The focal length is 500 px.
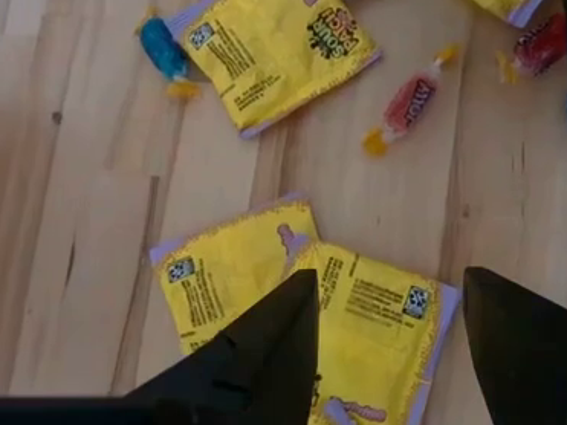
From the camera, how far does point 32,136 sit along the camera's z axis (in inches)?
11.11

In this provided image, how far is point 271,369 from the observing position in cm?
6.6

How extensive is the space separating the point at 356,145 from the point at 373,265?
0.06m

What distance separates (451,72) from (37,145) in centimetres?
22.0

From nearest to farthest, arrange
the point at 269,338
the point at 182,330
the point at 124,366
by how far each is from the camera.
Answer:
the point at 269,338 → the point at 182,330 → the point at 124,366

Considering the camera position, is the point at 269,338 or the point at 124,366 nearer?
the point at 269,338

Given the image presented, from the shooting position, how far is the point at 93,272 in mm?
264

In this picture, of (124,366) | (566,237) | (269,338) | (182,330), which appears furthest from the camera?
(124,366)

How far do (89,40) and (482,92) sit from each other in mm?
208

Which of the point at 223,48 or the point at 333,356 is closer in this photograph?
the point at 333,356

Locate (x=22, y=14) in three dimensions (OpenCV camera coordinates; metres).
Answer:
(-0.146, -0.111, 0.293)

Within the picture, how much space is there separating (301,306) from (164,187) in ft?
0.61

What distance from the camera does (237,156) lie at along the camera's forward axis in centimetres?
24.8

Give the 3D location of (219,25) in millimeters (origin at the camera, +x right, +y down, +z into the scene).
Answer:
(-30, -90, 242)

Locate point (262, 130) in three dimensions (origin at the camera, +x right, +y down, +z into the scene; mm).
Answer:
(-10, -40, 246)

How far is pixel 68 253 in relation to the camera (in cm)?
26.9

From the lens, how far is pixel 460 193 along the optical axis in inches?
8.54

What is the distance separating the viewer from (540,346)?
6.8 cm

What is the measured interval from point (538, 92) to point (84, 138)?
229 millimetres

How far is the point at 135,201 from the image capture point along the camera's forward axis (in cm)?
26.2

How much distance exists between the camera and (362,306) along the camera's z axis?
0.21 metres

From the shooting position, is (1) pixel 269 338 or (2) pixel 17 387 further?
(2) pixel 17 387

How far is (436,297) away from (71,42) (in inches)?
9.24
